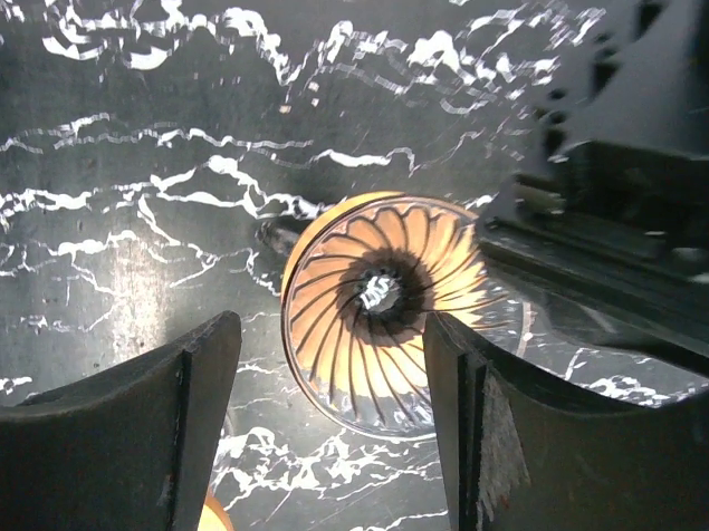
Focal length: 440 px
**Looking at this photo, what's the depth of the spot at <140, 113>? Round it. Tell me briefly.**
Close to 31 cm.

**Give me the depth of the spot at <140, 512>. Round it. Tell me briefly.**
Approximately 8 cm.

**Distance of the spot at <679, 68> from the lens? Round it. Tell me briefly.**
Roughly 8 cm.

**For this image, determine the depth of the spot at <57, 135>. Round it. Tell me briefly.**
Roughly 30 cm from the viewpoint.

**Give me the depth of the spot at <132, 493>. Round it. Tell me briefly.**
Roughly 7 cm.

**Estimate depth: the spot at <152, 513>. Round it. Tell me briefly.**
Looks like 8 cm.

